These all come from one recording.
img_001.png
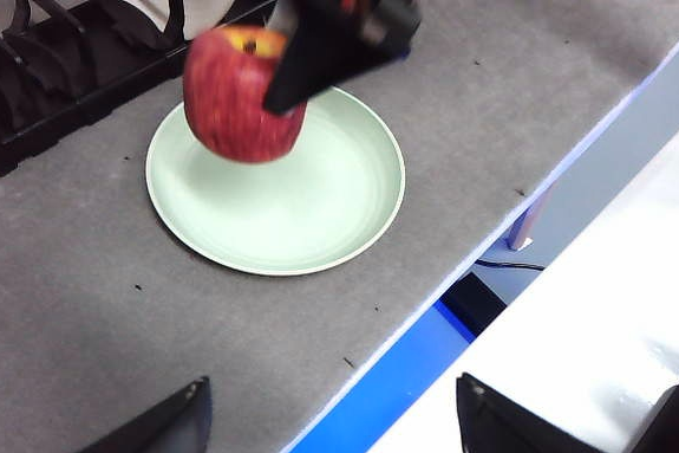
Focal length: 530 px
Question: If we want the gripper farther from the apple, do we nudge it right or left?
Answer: right

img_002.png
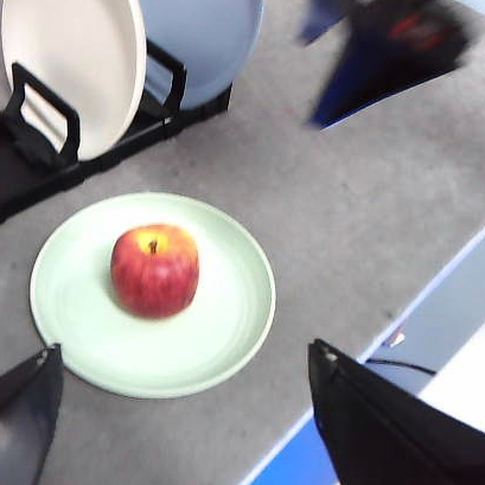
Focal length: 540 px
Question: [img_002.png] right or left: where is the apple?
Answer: left

